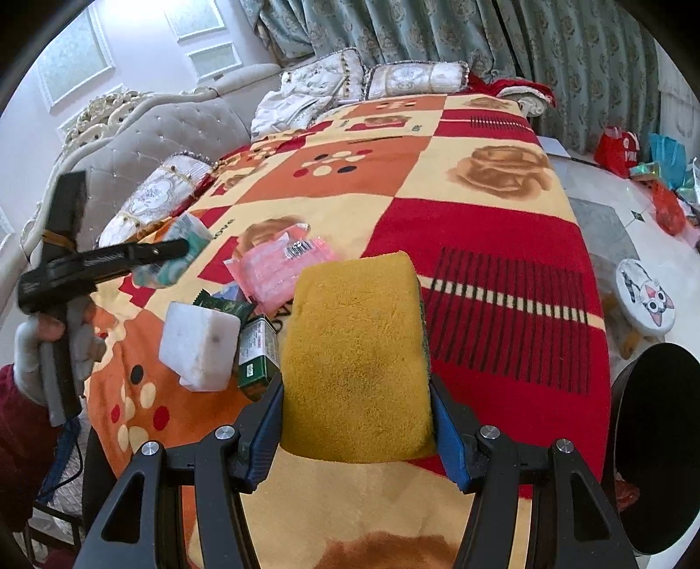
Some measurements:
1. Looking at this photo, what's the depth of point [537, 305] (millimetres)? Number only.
176
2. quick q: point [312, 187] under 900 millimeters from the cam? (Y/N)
Y
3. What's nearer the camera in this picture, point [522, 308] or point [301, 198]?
point [522, 308]
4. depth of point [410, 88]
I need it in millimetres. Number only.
1116
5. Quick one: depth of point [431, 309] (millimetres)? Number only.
203
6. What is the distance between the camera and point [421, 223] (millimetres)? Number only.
270
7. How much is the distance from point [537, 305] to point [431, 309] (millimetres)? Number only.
88
